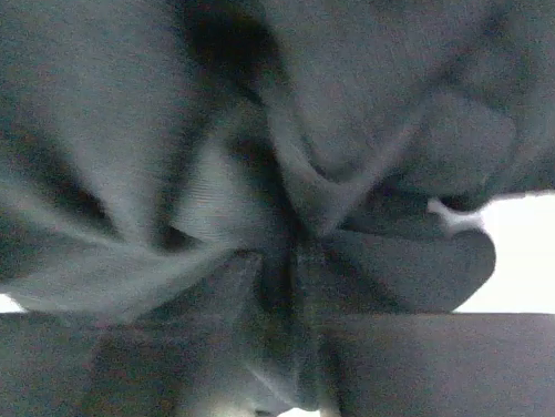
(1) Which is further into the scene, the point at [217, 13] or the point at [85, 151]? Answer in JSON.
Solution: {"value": "point at [85, 151]"}
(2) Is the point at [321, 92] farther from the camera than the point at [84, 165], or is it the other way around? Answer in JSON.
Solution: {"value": "point at [84, 165]"}
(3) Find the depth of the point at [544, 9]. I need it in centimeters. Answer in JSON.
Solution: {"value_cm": 10.0}
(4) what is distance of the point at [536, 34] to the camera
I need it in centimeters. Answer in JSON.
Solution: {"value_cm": 10.4}
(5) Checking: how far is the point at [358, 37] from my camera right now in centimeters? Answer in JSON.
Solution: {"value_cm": 8.8}
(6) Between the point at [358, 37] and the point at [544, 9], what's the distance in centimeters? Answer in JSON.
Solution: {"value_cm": 5.1}
